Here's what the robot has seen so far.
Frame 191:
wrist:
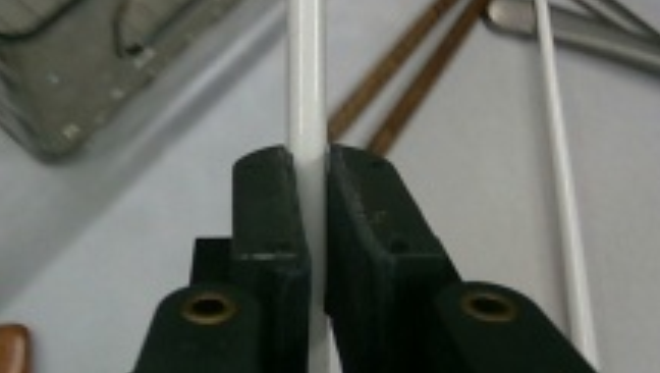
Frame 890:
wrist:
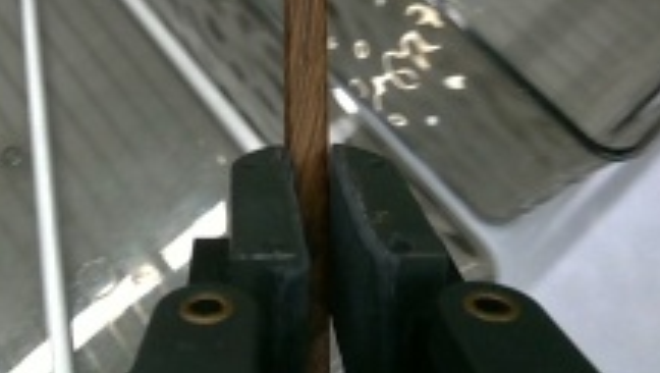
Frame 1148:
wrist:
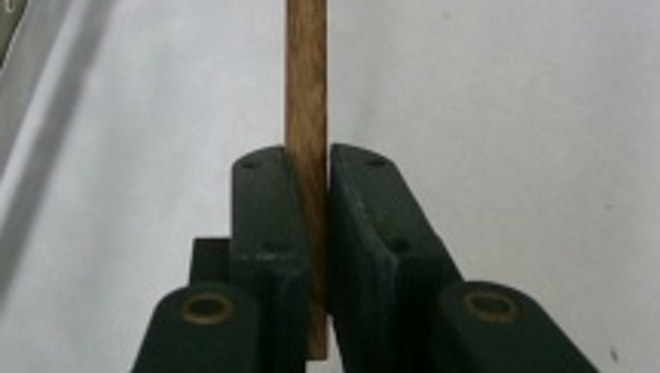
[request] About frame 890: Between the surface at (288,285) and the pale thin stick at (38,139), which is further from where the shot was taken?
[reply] pale thin stick at (38,139)
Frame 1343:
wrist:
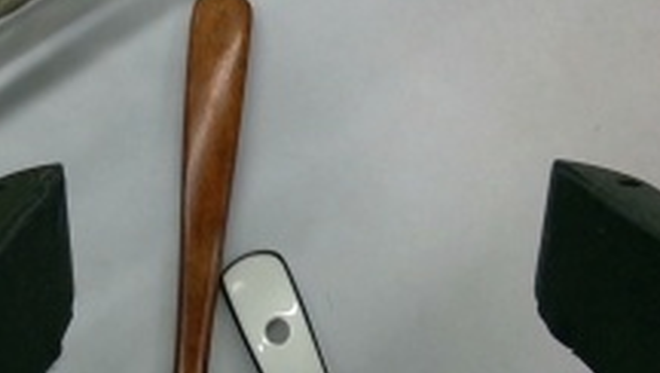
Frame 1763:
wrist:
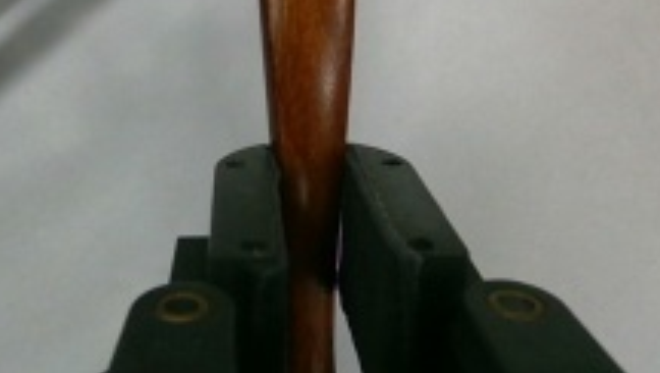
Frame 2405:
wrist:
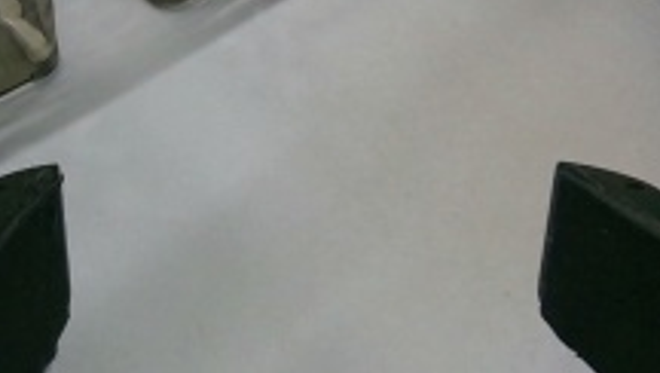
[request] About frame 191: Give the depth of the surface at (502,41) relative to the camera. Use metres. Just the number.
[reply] 0.281
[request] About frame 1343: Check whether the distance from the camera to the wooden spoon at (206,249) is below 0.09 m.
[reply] No.
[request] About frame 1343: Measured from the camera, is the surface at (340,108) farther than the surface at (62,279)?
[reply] Yes.
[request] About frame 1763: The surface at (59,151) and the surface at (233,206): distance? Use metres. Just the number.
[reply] 0.064
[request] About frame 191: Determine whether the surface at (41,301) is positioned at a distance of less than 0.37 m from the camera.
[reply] Yes.
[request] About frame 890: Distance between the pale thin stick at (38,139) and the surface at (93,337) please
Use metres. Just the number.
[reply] 0.073
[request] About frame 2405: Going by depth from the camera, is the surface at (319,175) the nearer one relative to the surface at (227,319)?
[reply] No.
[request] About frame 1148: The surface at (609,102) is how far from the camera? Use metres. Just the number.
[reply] 0.193
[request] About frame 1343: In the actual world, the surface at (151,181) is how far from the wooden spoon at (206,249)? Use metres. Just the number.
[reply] 0.023
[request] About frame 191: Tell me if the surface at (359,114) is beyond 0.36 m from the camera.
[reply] No.
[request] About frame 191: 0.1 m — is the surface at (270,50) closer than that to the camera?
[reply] No.
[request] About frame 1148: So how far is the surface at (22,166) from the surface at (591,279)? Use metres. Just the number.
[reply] 0.152
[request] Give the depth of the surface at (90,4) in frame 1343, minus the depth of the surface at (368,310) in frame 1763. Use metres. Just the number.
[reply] 0.086
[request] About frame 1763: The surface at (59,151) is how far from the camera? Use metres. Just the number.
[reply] 0.128
